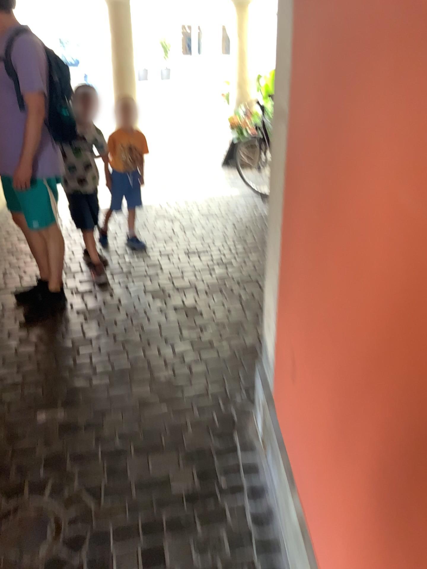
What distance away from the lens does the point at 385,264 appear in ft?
2.33

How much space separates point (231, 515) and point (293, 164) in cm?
118

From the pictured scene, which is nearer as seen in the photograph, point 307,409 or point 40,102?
point 307,409

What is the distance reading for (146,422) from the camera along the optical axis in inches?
80.2

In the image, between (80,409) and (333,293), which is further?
(80,409)

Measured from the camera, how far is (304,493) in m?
1.29

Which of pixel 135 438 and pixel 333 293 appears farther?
pixel 135 438

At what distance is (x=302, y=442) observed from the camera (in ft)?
4.24

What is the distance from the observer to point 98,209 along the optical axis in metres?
3.38

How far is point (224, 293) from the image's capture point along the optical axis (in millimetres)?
3195

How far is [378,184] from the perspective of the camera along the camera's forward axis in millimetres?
721

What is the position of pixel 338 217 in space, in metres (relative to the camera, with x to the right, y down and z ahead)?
(0.24, -0.11, 0.91)

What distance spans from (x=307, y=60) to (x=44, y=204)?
1887 mm

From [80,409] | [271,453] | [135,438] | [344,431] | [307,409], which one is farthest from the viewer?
[80,409]

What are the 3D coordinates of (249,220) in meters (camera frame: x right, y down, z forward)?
(0.36, -0.57, 4.65)

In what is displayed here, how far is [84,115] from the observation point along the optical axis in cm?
312

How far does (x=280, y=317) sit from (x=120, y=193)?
2.45m

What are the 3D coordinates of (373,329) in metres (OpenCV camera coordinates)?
(0.26, 0.08, 0.76)

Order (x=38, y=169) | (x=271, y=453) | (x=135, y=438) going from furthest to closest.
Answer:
(x=38, y=169), (x=135, y=438), (x=271, y=453)

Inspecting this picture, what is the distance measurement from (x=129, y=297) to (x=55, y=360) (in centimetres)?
77

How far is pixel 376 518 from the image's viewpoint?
0.79 m

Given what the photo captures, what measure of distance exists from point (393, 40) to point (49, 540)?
1.66 metres

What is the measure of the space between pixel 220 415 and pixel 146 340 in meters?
0.75
